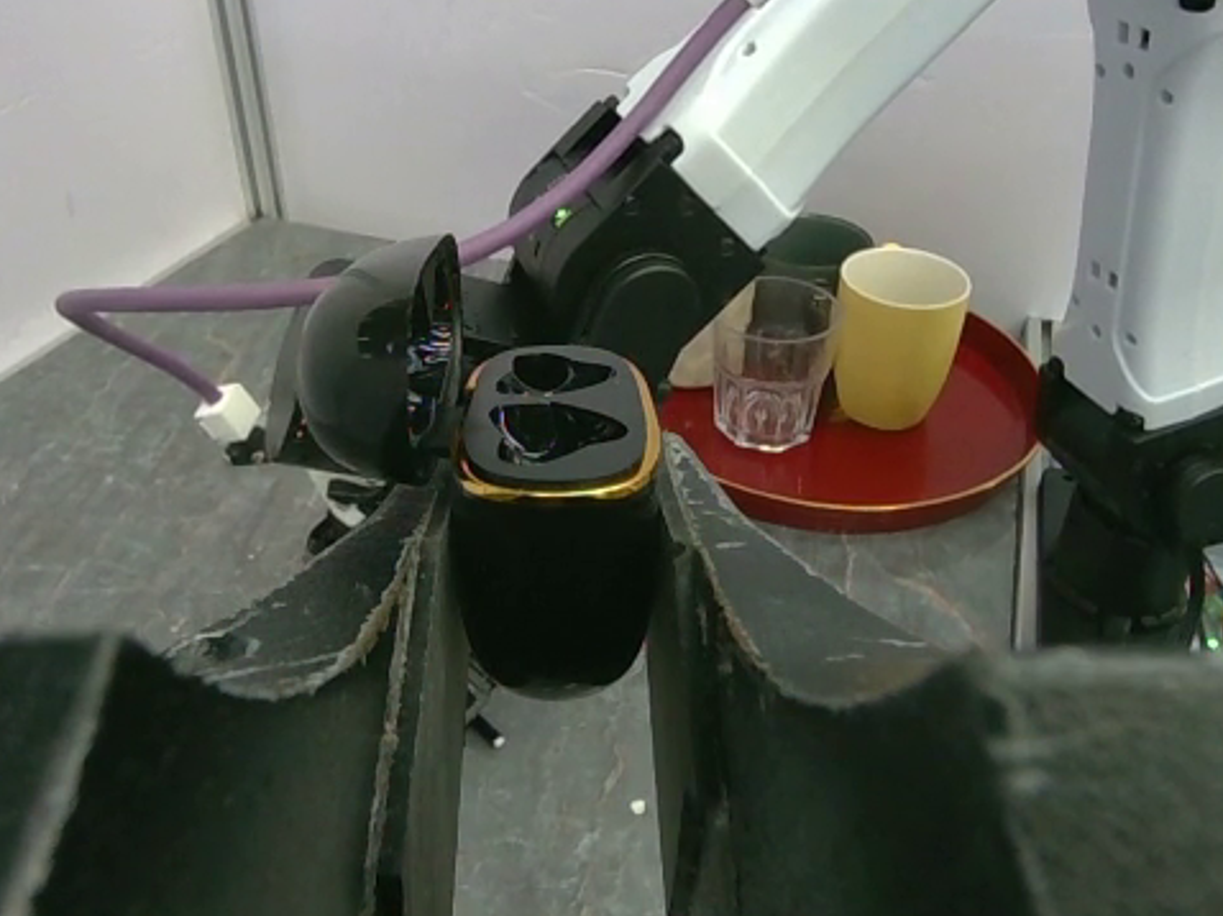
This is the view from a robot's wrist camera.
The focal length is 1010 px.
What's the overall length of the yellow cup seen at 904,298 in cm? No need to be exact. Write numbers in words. Twelve centimetres
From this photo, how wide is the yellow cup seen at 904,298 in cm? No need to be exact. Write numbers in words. Seven centimetres
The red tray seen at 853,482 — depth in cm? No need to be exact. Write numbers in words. Sixty-three centimetres
